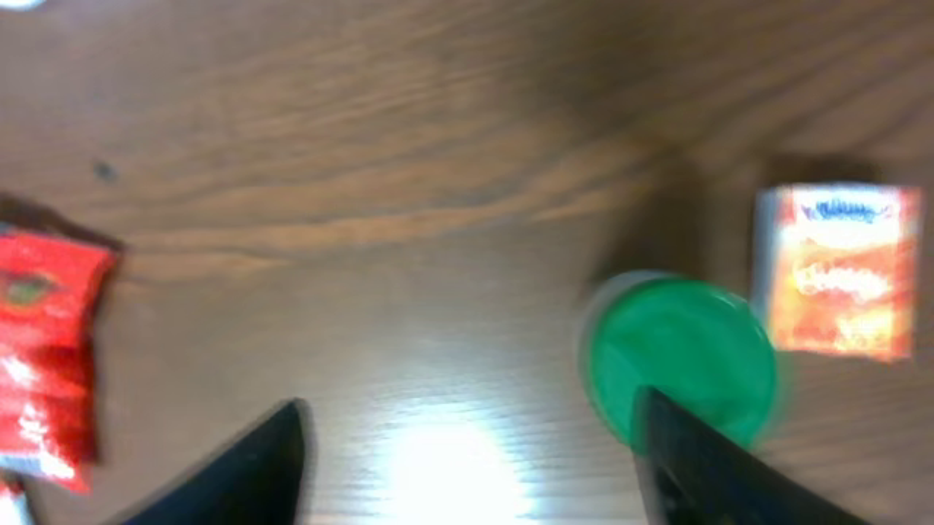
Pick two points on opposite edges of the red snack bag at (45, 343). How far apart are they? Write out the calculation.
Physical size ≈ 14.5 cm
Opposite edges: (32, 474), (57, 238)
Apparent size = √((57 − 32)² + (474 − 238)²) = 237 px
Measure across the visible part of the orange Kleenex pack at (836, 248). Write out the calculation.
Physical size ≈ 7.4 cm
Opposite edges: (829, 354), (841, 183)
Apparent size = √((841 − 829)² + (354 − 183)²) = 171 px
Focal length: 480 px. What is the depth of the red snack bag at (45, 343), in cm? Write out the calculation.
Depth = focal length × physical size ÷ apparent size = 480 × 14.5 ÷ 237 = 29.4 cm
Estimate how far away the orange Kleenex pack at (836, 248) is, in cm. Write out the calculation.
Depth = focal length × physical size ÷ apparent size = 480 × 7.4 ÷ 171 = 20.8 cm
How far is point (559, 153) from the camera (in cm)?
25.3
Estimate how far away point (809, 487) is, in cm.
23.4
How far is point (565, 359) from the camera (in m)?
0.254
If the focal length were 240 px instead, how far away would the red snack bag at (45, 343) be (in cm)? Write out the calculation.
Depth = focal length × physical size ÷ apparent size = 240 × 14.5 ÷ 237 = 14.7 cm
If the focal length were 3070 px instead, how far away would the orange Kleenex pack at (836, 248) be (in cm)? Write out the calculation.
Depth = focal length × physical size ÷ apparent size = 3070 × 7.4 ÷ 171 = 132.9 cm
